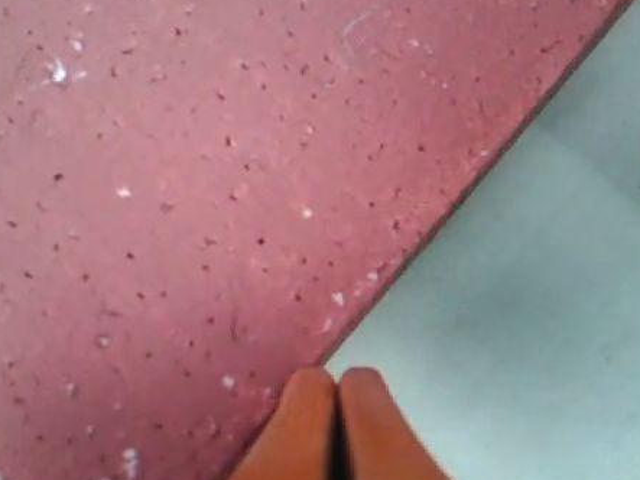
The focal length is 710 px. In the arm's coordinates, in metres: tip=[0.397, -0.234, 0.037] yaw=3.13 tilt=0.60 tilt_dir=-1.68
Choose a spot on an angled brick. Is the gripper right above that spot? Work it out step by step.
Angled brick: at (158, 181)
Where the gripper would land: (337, 424)
Error right in the picture ≈ -0.033 m
Error up in the picture ≈ 0.043 m
Picture right, in the arm's axes = (cos(yaw), sin(yaw)) = (cos(3.13), sin(3.13)) = (-1.000, 0.012)
Picture up, in the arm's axes = (-sin(yaw), cos(yaw)) = (-0.012, -1.000)
Move = error right × picture right + error up × picture up = -0.033 × (-1.000, 0.012) + 0.043 × (-0.012, -1.000) = (0.032, -0.043) m
Target = tip + move = (0.397, -0.234) + (0.032, -0.043) = (0.429, -0.277) m
Distance to move = √(0.032² + (-0.043)²) = 0.054 m
Lined up (within 0.02 m)? 0.054 ≥ 0.02, so no
